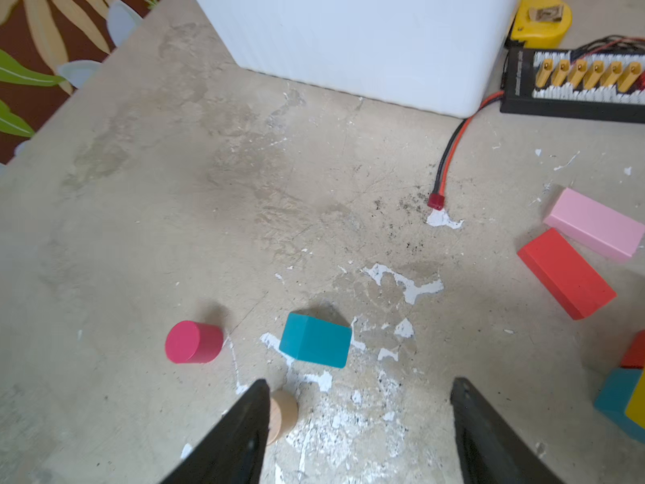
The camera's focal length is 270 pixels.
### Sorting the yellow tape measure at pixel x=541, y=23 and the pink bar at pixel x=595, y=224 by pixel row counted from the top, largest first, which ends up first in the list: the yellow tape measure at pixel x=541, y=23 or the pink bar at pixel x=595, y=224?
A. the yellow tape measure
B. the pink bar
B. the pink bar

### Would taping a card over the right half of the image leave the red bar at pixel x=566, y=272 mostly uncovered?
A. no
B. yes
A. no

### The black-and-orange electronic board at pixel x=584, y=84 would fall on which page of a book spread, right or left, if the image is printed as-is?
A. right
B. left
A. right

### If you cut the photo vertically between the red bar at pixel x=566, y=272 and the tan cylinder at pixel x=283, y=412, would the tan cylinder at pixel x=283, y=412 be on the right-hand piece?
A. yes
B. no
B. no

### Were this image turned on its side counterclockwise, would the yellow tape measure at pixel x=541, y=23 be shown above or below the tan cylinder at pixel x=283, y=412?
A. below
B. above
B. above

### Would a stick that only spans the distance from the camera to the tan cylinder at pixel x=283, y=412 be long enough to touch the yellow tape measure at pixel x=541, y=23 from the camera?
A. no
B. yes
A. no

